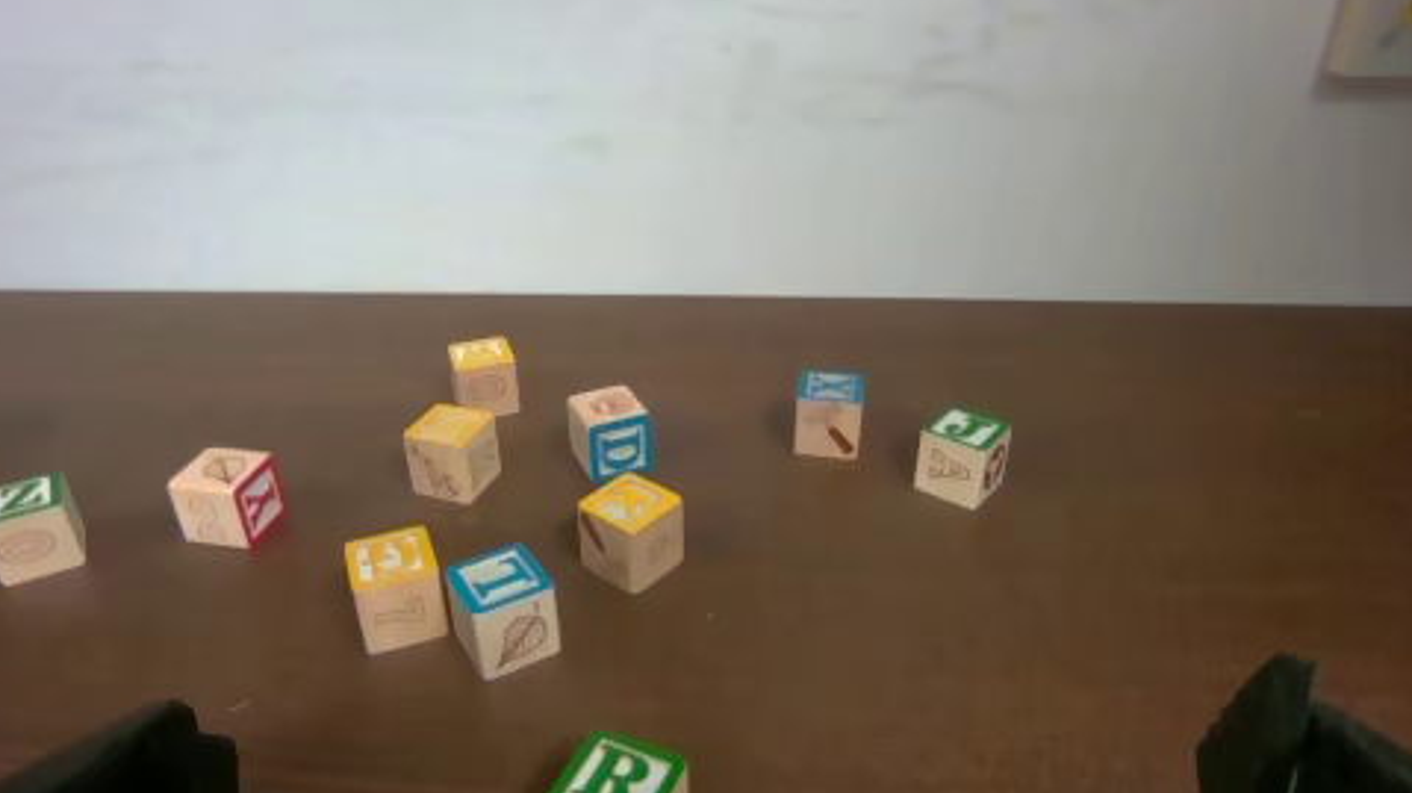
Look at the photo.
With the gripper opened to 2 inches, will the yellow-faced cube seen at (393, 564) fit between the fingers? yep
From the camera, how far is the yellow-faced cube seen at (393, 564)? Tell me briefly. The camera sees the yellow-faced cube seen at (393, 564) at a depth of 13.5 inches.
